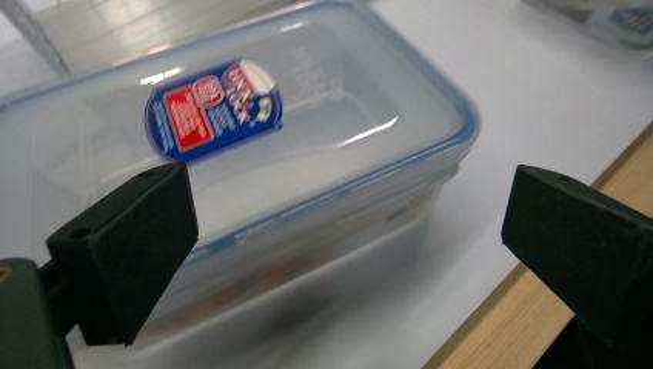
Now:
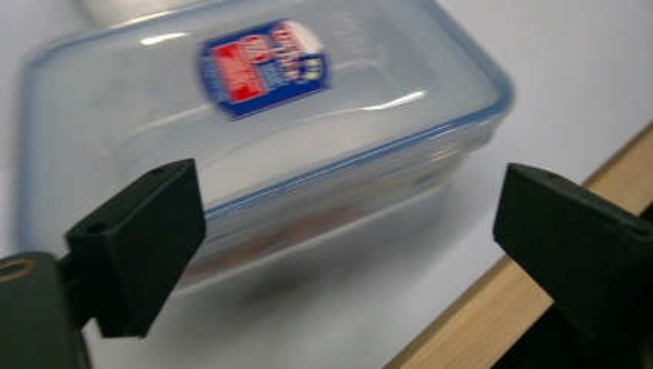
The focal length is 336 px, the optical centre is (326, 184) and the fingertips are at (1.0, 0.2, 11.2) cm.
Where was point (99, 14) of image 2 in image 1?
[71, 64]
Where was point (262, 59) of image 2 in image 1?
[213, 102]
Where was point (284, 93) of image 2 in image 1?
[232, 136]
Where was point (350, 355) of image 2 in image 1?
out of view
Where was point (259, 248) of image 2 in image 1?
[219, 302]
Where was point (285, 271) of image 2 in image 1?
[254, 323]
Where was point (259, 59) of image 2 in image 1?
[209, 102]
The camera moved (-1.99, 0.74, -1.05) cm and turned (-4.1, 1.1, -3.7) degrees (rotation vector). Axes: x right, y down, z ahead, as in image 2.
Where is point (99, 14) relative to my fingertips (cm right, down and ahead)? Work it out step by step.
Same point in image 1: (71, 64)
Lens distortion: small
Without the rotation = (71, 64) rotated by (4.1, -1.1, 3.7) degrees = (62, 17)
Shift in x = 62 - 99 = -37 px
Pixels from centre = 62 - 326 = -264 px
Depth = (focal length * move right - pixels from centre * move ahead) / shift = (336 * (-1.99) - (-264) * (-1.05)) / (-37) = (-668.64 - 277.2) / (-37) = -945.84 / (-37) = 25.6 cm
Right of the camera ≈ -17.6 cm
Down from the camera ≈ -13.2 cm
Offset = (right, down, depth) - fingertips = (-17.6, -13.2, 25.6) - (1.0, 0.2, 11.2) = (-18.6, -13.4, 14.4) cm
Would the fingertips close on that exact spot? no
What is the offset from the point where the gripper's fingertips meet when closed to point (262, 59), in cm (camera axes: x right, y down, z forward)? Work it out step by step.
Same point in image 1: (213, 102)
Lens distortion: small
Without the rotation = (213, 102) rotated by (4.1, -1.1, 3.7) degrees = (210, 68)
Shift in x = 210 - 262 = -52 px
Pixels from centre = 210 - 326 = -116 px
Depth = (focal length * move right - pixels from centre * move ahead) / shift = (336 * (-1.99) - (-116) * (-1.05)) / (-52) = (-668.64 - 121.8) / (-52) = -790.44 / (-52) = 15.2 cm
Right of the camera = (x - centre x) * depth / focal length = (262 - 326) * 15.2 / 336 = -2.9 cm
Down from the camera = (y - centre y) * depth / focal length = (59 - 184) * 15.2 / 336 = -5.7 cm
Offset = (right, down, depth) - fingertips = (-2.9, -5.7, 15.2) - (1.0, 0.2, 11.2) = (-3.9, -5.9, 4.0) cm
Would the fingertips close on that exact spot? no
